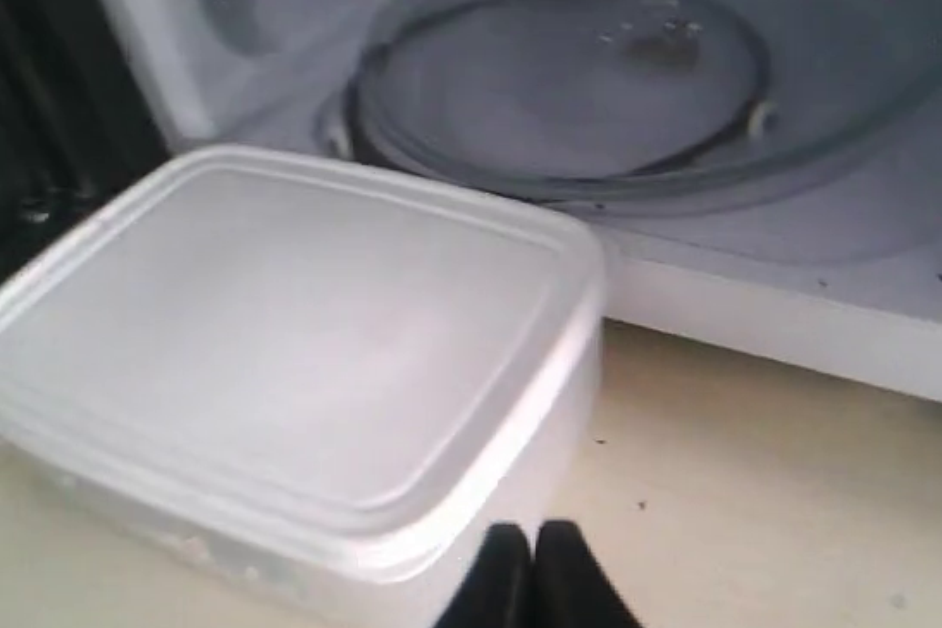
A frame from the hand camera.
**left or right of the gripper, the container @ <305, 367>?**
Left

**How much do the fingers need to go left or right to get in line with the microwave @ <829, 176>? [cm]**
Right by 10.3 centimeters

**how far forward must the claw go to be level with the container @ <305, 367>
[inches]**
Around 4.7 inches

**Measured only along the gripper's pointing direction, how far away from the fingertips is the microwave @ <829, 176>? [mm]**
Around 193 millimeters

